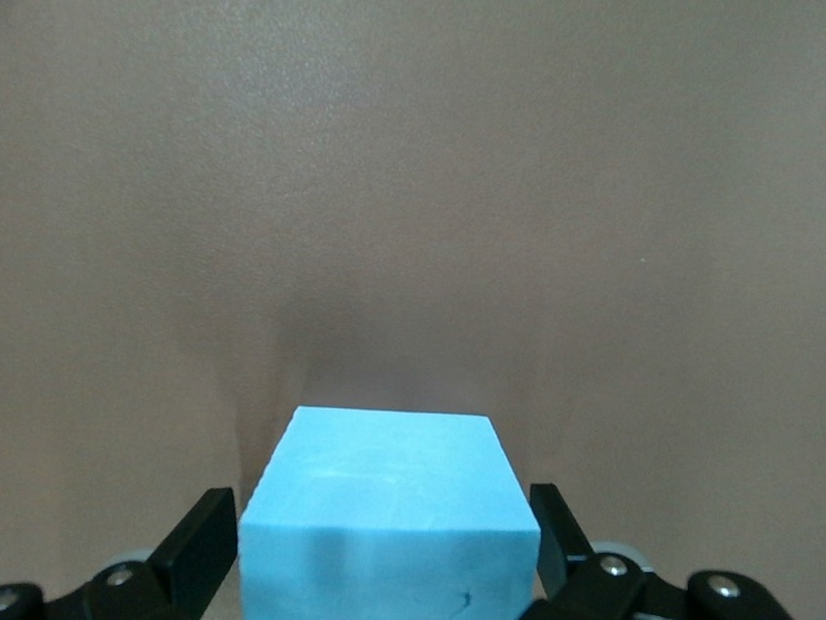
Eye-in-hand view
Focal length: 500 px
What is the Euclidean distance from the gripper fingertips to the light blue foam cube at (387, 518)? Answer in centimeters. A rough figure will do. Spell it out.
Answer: Six centimetres.
